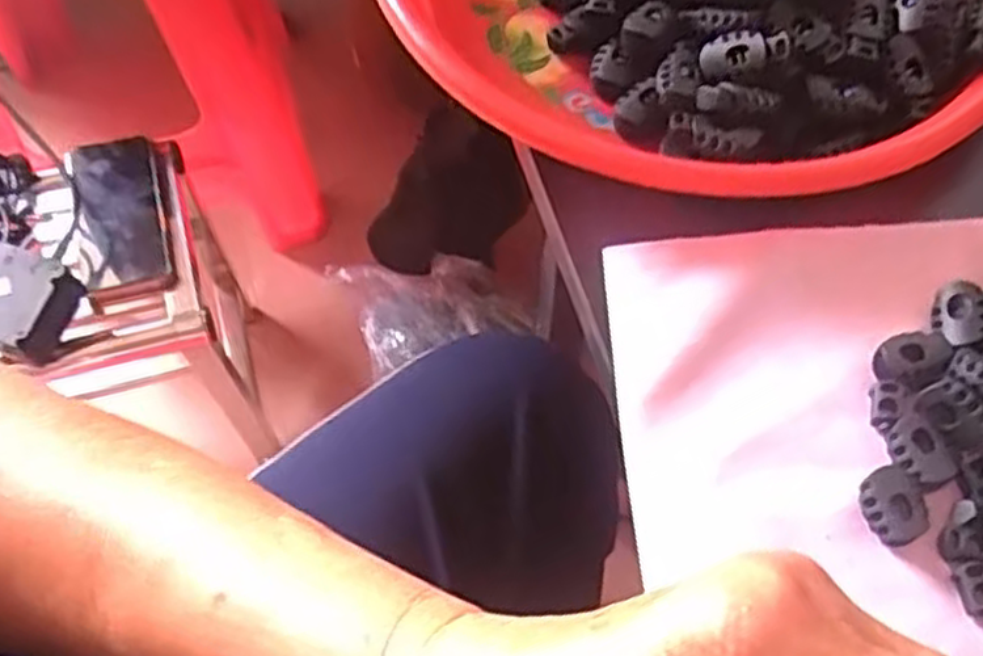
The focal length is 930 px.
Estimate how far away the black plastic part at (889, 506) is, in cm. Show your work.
Endpoints: (893, 464), (893, 548)
True span ≈ 2.4 cm
Span in the image = 548 - 464 = 84 px
Distance = focal length · true span / span in the image = 930 · 2.4 / 84 = 26.6 cm
